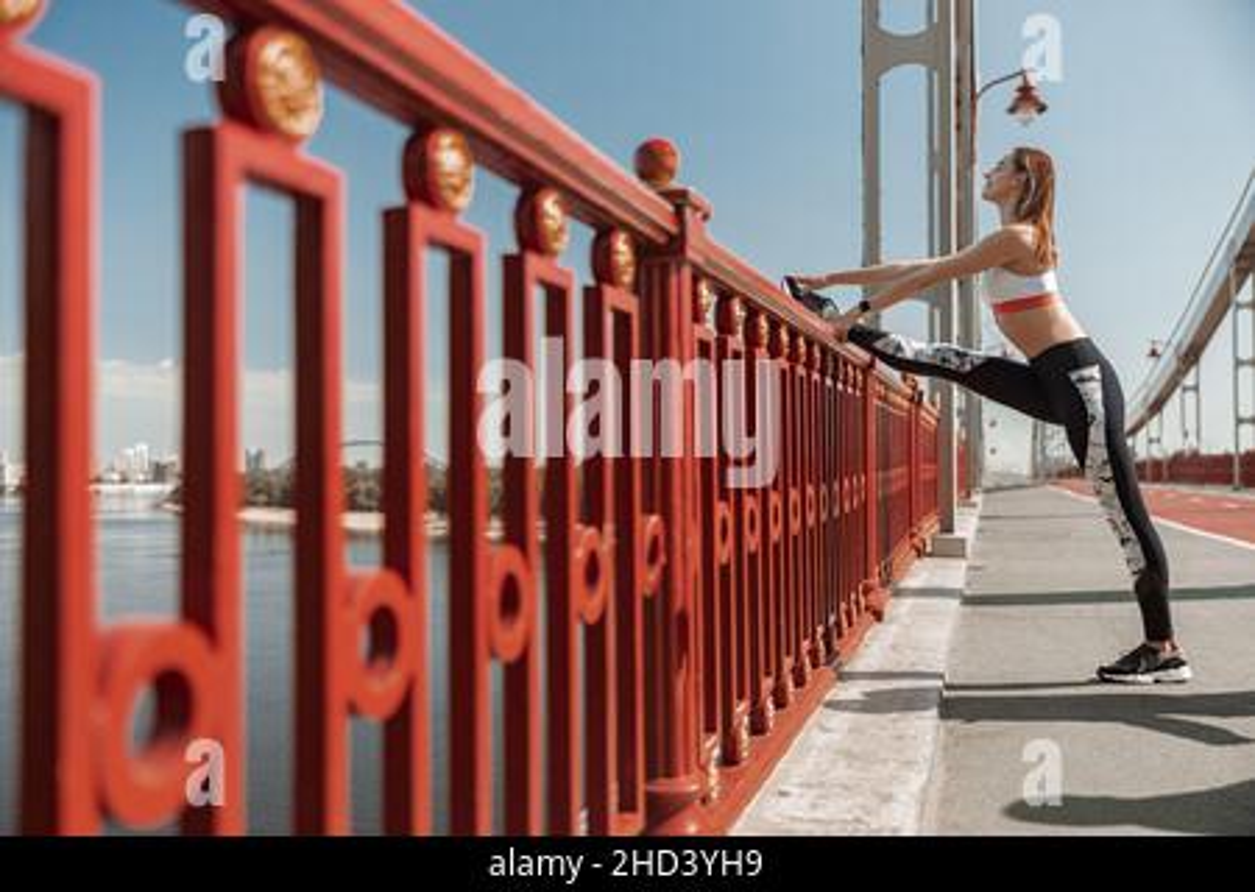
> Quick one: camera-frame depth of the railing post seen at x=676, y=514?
12.6 ft
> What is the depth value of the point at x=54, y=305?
8.6 ft
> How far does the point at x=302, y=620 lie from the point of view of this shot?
9.5 ft
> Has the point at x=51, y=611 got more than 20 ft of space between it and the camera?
no
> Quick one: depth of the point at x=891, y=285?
18.1 ft
